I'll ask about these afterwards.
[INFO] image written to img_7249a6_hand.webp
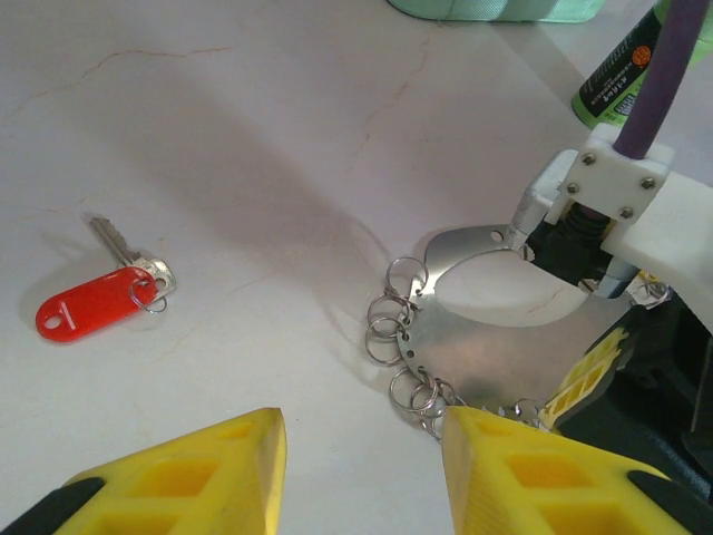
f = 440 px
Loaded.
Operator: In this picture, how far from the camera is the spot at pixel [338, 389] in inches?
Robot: 8.2
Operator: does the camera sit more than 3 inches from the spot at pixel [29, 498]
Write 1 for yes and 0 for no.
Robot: 1
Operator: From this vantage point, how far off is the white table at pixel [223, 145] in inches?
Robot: 9.9
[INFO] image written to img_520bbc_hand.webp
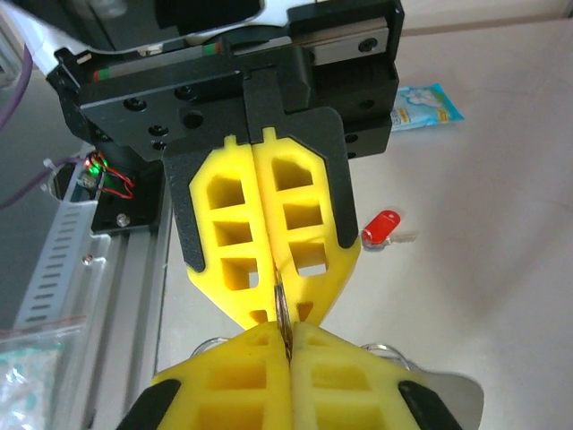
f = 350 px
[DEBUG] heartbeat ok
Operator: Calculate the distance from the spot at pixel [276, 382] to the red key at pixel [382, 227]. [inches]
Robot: 11.9
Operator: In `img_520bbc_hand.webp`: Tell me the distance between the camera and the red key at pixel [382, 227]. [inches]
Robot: 13.7
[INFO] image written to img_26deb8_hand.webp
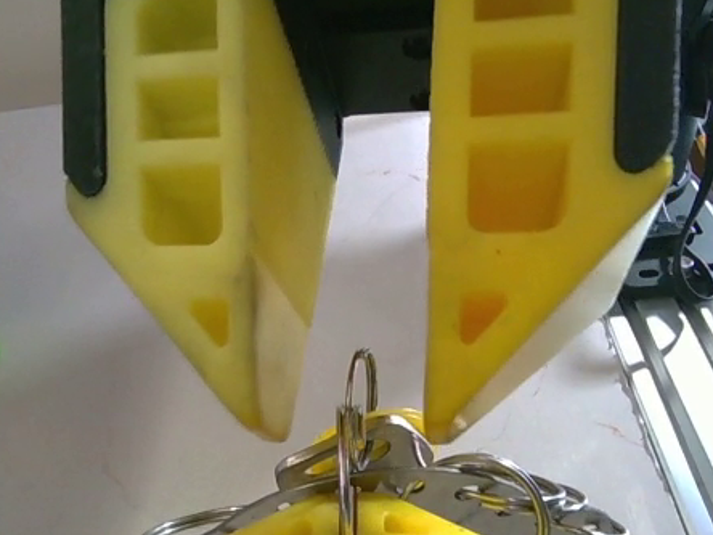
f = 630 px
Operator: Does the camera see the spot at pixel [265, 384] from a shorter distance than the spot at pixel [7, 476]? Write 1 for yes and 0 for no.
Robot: 1
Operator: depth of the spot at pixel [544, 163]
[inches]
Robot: 2.8
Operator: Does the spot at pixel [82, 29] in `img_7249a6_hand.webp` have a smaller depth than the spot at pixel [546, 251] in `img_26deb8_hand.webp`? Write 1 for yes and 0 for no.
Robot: 0
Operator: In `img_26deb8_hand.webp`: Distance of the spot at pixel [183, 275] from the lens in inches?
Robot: 3.0
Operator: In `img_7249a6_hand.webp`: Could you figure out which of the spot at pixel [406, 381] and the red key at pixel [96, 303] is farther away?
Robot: spot at pixel [406, 381]
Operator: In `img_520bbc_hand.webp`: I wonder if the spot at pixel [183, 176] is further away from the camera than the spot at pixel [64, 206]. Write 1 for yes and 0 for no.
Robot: 0
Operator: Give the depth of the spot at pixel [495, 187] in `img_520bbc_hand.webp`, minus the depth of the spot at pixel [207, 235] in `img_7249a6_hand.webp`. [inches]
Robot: 6.1
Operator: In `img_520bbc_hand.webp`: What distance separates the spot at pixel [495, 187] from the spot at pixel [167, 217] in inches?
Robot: 14.0
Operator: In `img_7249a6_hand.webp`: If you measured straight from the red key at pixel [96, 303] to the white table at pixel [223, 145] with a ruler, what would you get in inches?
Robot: 4.4
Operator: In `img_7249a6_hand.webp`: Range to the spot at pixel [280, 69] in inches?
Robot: 11.4
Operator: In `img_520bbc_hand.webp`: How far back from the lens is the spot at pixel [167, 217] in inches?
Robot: 14.9
